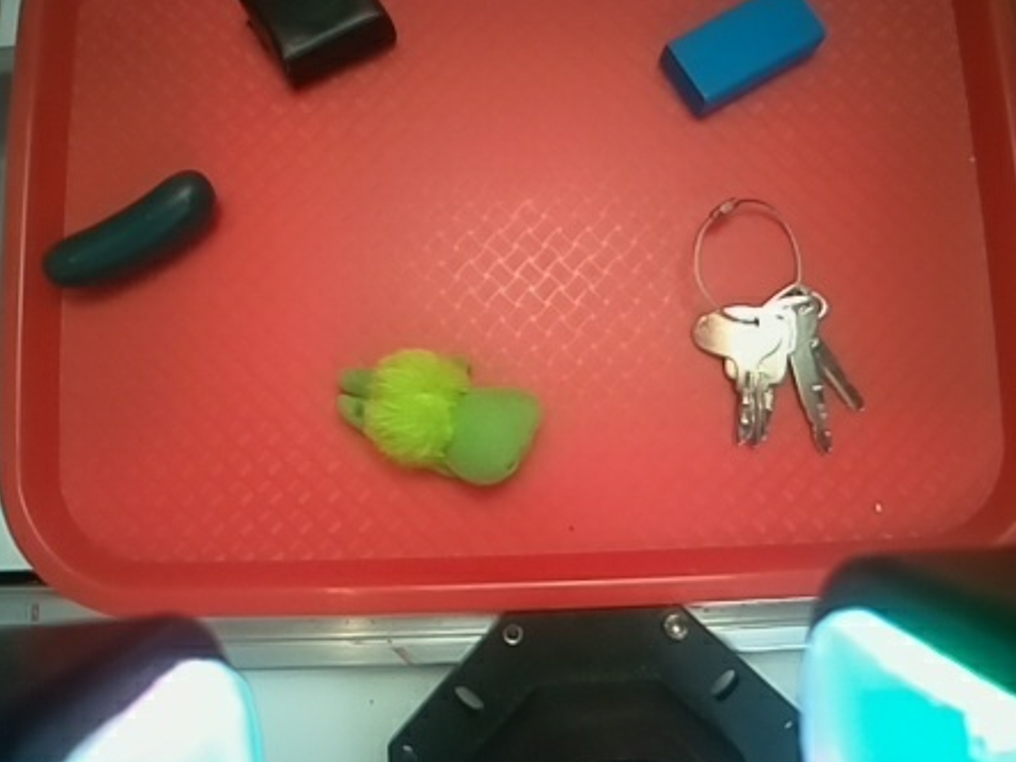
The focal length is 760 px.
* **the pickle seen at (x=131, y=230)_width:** 2.2 centimeters.
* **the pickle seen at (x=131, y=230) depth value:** 27.6 centimeters.
